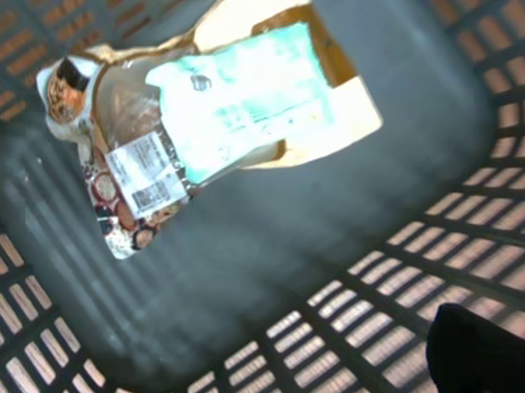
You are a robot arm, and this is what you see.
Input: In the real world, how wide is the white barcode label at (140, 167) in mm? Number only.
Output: 37
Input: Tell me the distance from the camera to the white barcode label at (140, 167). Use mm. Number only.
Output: 303
